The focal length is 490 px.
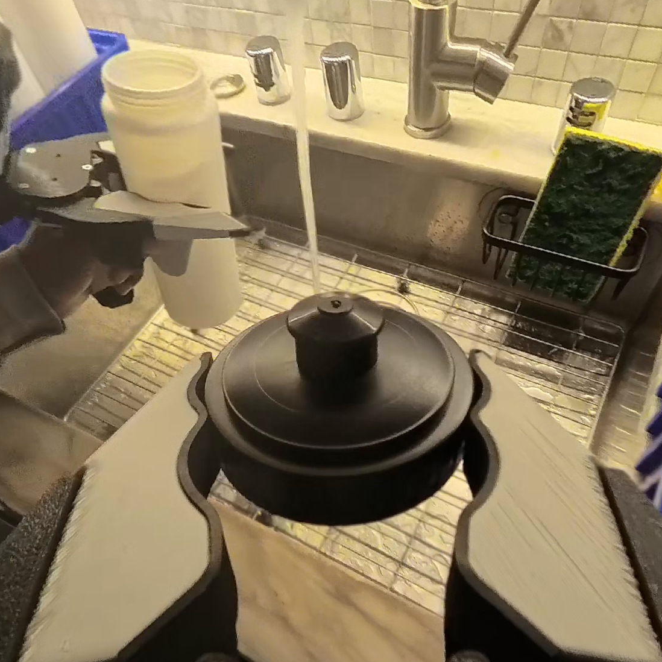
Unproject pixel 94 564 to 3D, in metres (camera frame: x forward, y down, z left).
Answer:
(0.069, 0.035, 0.035)

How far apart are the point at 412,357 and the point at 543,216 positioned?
0.449 m

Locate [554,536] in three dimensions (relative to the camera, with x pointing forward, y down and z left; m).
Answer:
(0.072, 0.033, -0.036)

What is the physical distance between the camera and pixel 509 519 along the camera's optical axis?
0.248 ft

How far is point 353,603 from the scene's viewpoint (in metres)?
0.282

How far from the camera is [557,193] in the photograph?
488mm

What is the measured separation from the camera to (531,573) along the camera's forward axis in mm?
66

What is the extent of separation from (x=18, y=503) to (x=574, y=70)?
65.6cm

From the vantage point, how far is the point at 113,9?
79.6 cm

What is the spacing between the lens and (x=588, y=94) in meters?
0.480

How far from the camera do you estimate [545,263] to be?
51.4 cm

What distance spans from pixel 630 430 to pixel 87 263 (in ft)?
1.634

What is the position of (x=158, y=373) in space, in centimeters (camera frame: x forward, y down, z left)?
(63.2, 6.2, 22.3)

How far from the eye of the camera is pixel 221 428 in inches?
4.15

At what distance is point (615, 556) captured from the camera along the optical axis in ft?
0.224
